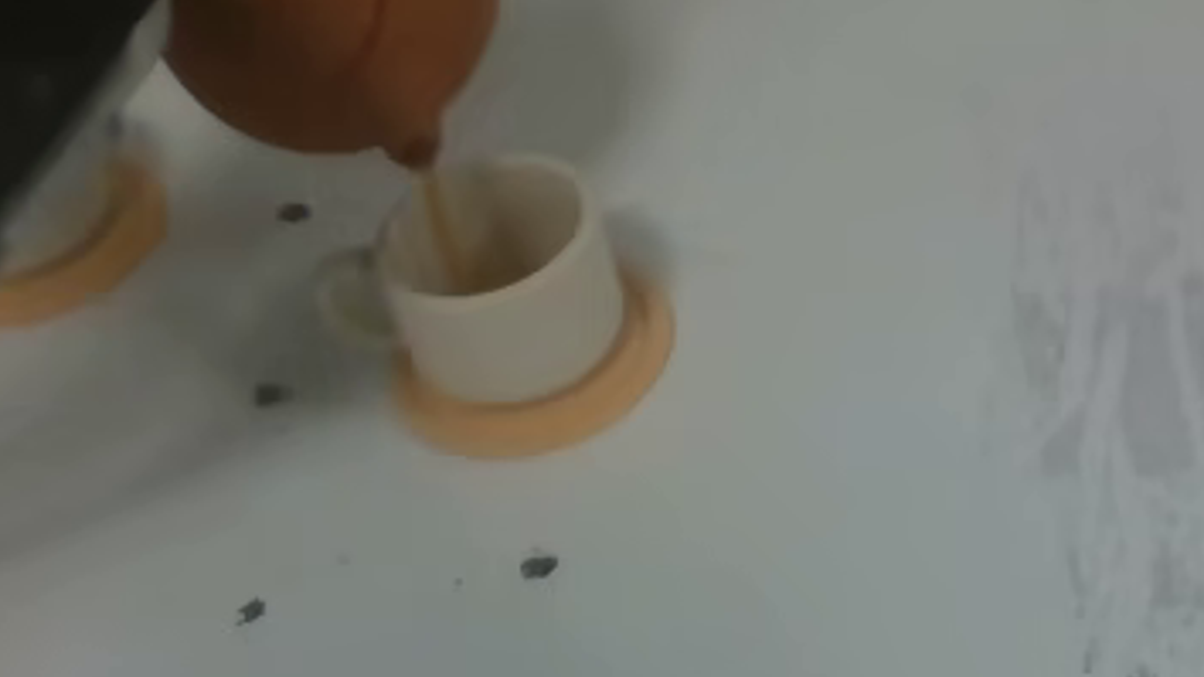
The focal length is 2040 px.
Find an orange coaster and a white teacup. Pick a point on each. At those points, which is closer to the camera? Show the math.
Orange coaster: at (79, 277), depth ~ 57.6 cm
White teacup: at (511, 341), depth ~ 48.5 cm
Compare the depths: 48.5 < 57.6
Answer: white teacup
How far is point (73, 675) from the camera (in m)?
0.487
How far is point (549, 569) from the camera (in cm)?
47.6
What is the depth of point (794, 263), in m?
0.527
